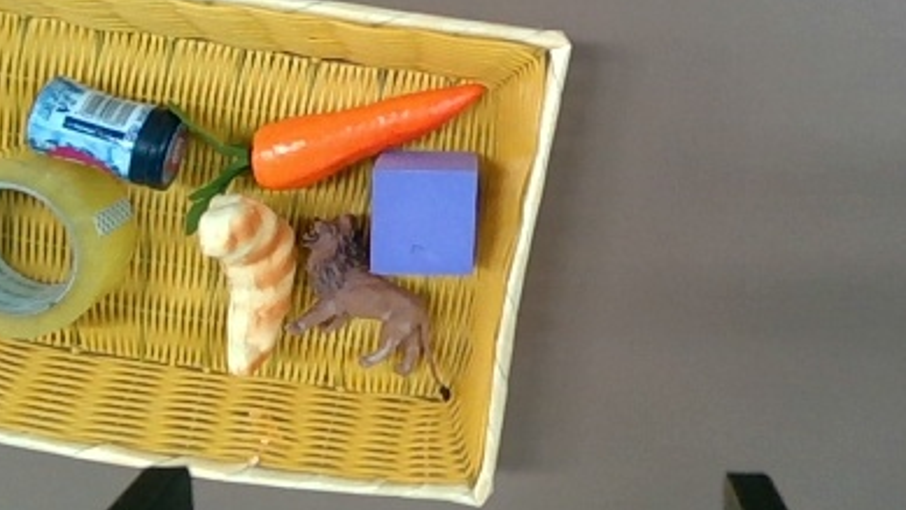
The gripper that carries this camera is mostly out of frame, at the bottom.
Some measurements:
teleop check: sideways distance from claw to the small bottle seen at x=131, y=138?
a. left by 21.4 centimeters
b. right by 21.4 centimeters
a. left by 21.4 centimeters
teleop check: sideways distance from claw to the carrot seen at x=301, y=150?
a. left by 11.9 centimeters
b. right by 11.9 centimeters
a. left by 11.9 centimeters
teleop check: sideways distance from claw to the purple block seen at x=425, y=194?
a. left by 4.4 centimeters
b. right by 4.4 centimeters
a. left by 4.4 centimeters
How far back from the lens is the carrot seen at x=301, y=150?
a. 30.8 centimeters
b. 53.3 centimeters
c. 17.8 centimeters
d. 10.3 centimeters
b. 53.3 centimeters
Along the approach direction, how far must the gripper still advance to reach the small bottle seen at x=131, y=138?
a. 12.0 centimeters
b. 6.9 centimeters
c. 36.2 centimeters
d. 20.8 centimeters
c. 36.2 centimeters
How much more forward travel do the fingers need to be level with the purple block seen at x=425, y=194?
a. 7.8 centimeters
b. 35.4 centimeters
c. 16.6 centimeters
b. 35.4 centimeters
